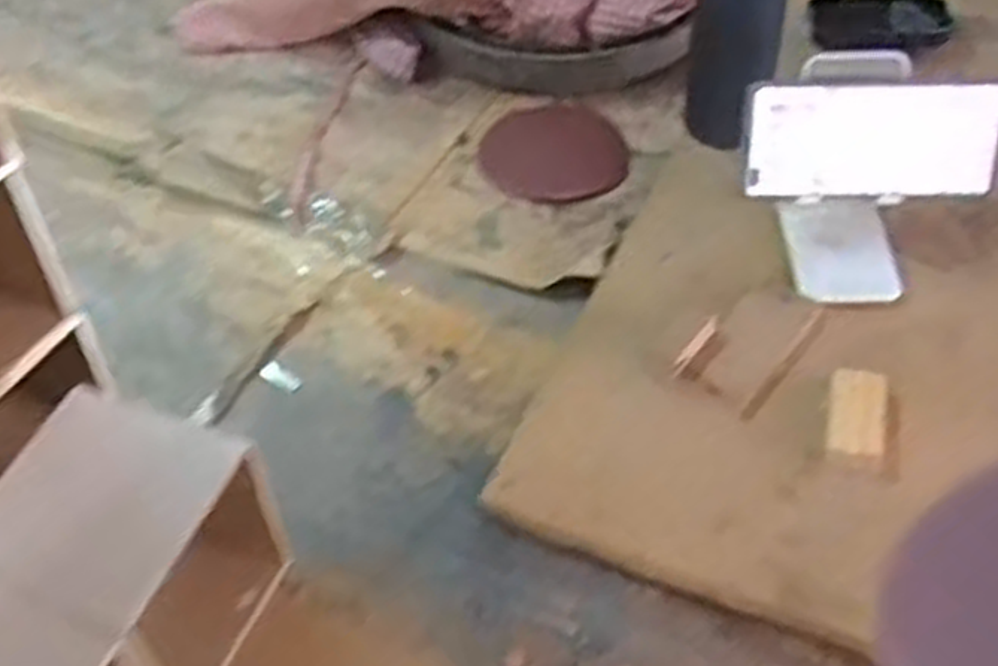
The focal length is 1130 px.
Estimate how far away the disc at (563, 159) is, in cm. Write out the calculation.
Edge pixels: (477, 155), (631, 155)
True size ~ 11.9 cm
Size in the image = 631 - 477 = 154 px
Depth = focal length * true size / size in the image = 1130 * 11.9 / 154 = 87.3 cm
